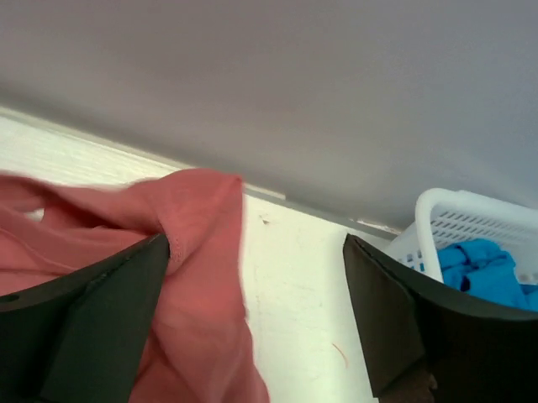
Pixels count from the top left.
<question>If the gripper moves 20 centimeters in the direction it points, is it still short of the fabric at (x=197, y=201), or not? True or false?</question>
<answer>false</answer>
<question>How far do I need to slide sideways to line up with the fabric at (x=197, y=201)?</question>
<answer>5.1 centimeters to the left</answer>
